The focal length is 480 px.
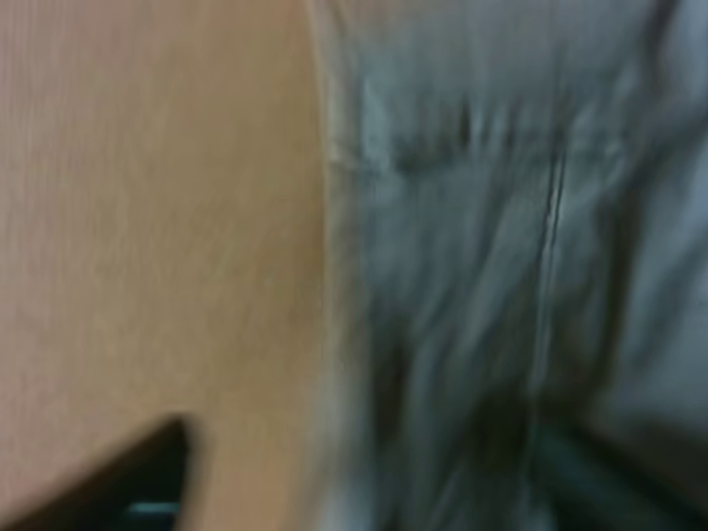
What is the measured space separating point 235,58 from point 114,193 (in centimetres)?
4.6

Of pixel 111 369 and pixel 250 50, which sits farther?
pixel 111 369

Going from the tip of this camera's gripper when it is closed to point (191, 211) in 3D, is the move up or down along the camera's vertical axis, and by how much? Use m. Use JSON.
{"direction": "up", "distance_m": 0.048}

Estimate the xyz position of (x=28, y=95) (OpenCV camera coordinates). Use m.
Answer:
(-0.082, -0.043, 0.122)

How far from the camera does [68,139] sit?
12.2 centimetres

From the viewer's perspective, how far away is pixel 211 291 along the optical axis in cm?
12.4

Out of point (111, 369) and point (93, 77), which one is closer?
point (93, 77)

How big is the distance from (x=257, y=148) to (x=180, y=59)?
28mm

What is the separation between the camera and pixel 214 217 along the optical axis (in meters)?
0.121

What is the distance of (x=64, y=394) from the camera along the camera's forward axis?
0.151 metres

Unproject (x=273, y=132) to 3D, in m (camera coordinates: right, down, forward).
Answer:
(-0.020, -0.033, 0.120)

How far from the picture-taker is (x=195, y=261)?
122 mm

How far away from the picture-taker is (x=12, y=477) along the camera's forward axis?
0.496 feet

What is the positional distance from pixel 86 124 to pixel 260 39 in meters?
0.049

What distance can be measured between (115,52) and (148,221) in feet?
0.139

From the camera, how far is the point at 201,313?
12.5cm

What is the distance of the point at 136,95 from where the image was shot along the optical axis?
0.120m

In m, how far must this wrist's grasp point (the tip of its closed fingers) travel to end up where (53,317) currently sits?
0.088

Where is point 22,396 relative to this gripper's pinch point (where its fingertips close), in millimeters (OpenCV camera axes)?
(-102, 5, 51)

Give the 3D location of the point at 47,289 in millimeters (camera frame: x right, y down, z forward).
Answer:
(-80, 6, 125)

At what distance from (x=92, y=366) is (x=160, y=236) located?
56mm

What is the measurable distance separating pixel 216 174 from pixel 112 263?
0.035 meters

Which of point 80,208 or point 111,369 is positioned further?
point 111,369

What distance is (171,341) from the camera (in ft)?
0.417
